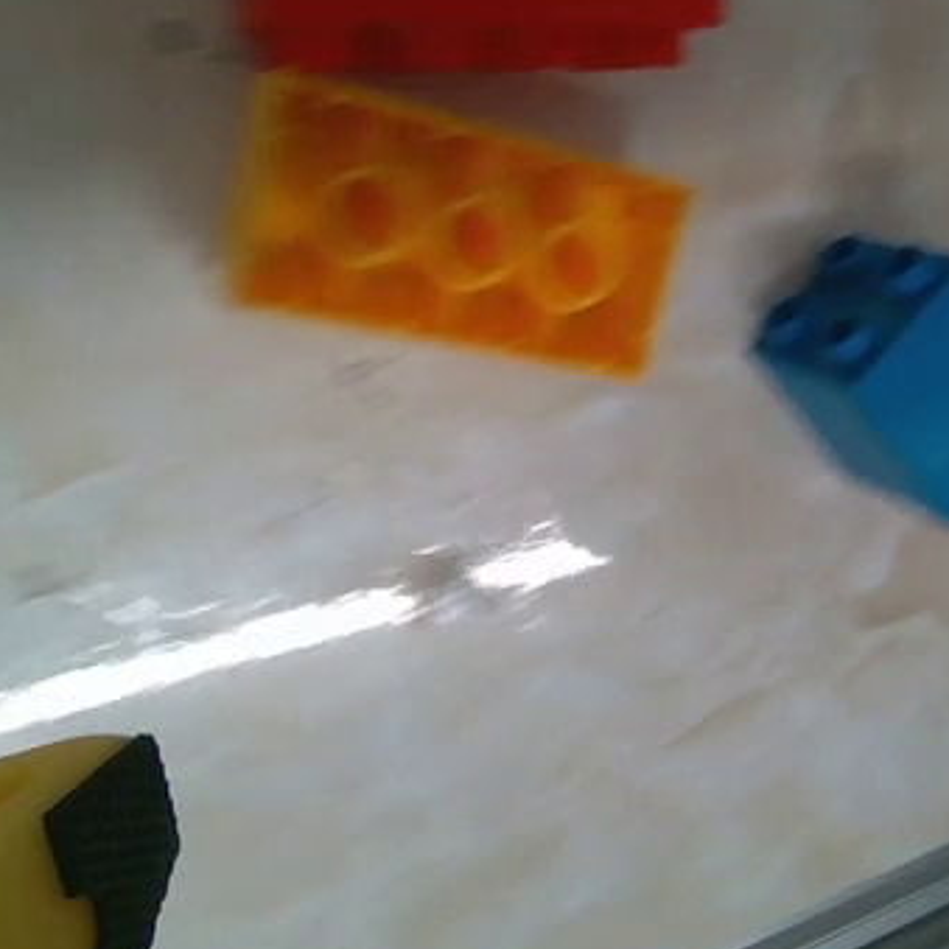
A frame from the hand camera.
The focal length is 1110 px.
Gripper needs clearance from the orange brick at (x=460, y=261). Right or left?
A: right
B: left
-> A: right
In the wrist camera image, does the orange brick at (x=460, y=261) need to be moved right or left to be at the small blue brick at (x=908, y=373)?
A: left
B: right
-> B: right
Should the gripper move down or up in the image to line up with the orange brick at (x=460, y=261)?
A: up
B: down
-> A: up
